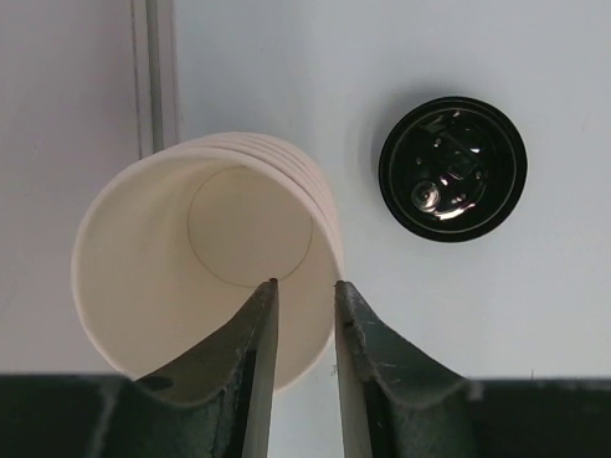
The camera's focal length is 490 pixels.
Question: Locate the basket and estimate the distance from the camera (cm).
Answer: This photo doesn't show any basket.

